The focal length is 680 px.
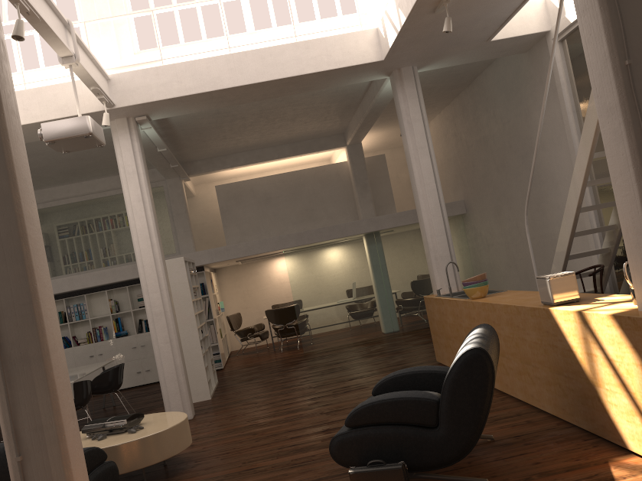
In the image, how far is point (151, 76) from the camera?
1035cm

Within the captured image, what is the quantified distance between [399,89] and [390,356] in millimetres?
5231

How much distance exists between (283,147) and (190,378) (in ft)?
24.0

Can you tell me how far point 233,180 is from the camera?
2141cm

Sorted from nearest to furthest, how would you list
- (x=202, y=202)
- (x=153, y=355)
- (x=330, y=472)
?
(x=330, y=472) < (x=153, y=355) < (x=202, y=202)

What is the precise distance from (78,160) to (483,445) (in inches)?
447

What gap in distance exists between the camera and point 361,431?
563cm

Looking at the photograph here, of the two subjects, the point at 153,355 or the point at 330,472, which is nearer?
the point at 330,472

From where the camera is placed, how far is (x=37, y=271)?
4.69 metres

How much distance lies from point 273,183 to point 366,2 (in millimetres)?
7081

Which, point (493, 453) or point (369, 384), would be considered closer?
point (493, 453)

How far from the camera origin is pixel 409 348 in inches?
555

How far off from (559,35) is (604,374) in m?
6.82

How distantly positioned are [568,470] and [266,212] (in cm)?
1333

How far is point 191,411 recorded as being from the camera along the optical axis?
1087 centimetres

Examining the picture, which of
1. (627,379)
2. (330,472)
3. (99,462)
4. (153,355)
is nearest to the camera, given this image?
(627,379)

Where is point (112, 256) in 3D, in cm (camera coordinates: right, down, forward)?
(-535, 41, 1725)

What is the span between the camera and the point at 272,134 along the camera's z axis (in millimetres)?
16156

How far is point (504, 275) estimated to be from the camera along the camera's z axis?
50.0 feet

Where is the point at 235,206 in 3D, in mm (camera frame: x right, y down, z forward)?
(-2277, -893, 17990)

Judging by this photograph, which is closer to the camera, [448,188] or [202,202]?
[448,188]

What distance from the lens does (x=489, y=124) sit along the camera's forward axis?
1443cm

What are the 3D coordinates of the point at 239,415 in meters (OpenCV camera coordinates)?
(-1.25, 2.70, 10.38)
